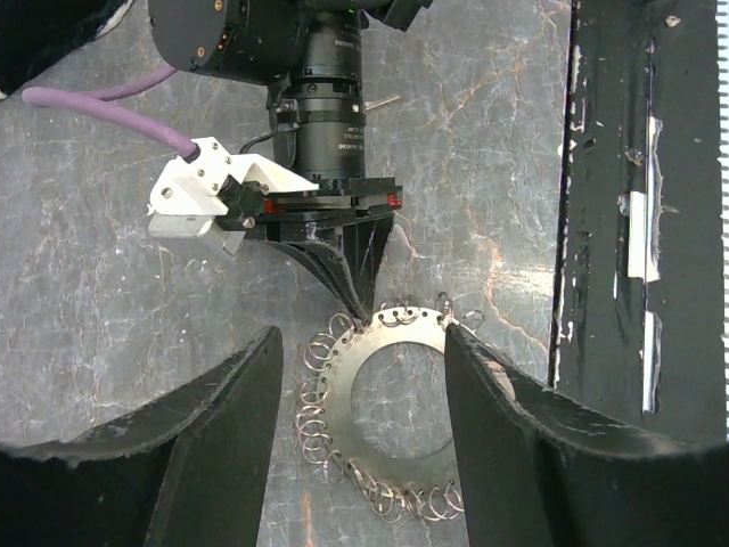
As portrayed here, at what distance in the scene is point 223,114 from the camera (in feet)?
1.493

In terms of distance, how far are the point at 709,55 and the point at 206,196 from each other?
0.421m

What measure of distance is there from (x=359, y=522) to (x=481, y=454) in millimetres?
289

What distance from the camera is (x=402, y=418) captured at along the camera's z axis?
36.5 cm

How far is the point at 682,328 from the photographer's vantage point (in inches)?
13.74

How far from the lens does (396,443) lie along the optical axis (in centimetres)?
36.1

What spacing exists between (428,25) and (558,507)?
0.464 metres

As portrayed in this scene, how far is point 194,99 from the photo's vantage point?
0.464 metres

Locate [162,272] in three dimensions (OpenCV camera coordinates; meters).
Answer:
(-0.174, 0.000, 0.423)

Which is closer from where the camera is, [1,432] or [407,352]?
[407,352]

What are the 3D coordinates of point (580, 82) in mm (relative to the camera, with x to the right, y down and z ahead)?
(182, -161, 412)

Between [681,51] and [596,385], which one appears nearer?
[596,385]

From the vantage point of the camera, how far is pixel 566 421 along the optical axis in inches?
3.10

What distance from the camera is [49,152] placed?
1.552 ft

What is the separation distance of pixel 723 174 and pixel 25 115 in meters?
0.630

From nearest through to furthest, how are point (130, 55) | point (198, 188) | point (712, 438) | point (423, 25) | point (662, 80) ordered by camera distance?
point (198, 188) < point (712, 438) < point (662, 80) < point (423, 25) < point (130, 55)

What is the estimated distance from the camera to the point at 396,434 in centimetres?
36.3
